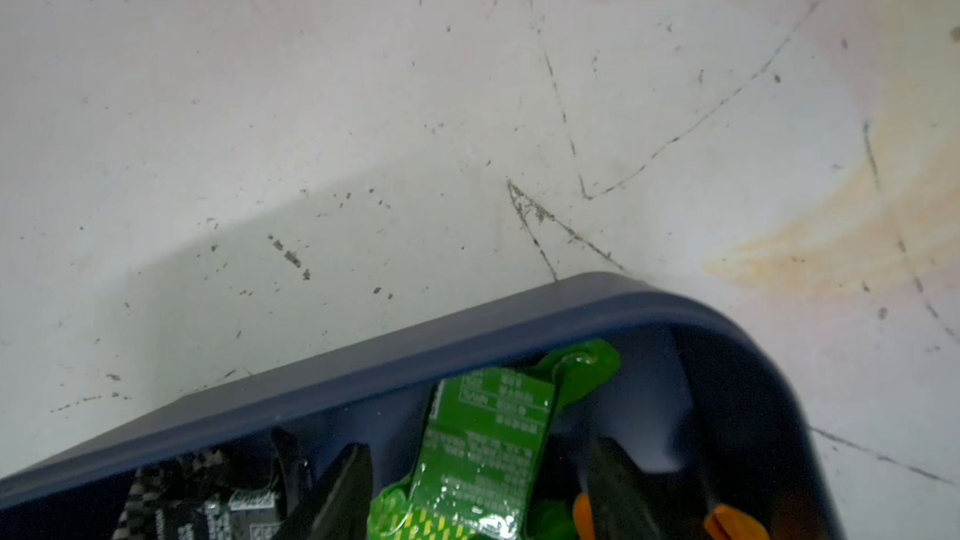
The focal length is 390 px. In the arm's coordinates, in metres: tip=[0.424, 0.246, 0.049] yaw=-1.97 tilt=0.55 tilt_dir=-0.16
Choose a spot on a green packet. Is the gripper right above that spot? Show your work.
Green packet: at (485, 460)
Where the gripper would land: (483, 448)
Gap right in the picture ~ 0.001 m
Gap up in the picture ~ -0.003 m
Picture right, in the arm's axes = (cos(yaw), sin(yaw)) = (cos(-1.97), sin(-1.97)) = (-0.389, -0.921)
Picture up, in the arm's axes = (-sin(yaw), cos(yaw)) = (0.921, -0.389)
Move = gap right * picture right + gap up * picture up = 0.001 * (-0.389, -0.921) + (-0.003) * (0.921, -0.389) = (-0.003, 0.000) m
New position = tip + move = (0.424, 0.246) + (-0.003, 0.000) = (0.421, 0.246) m
Distance to move = sqrt((-0.003)**2 + 0.000**2) = 0.003 m
Lined up (within 0.02 m)? 0.003 < 0.02, so yes
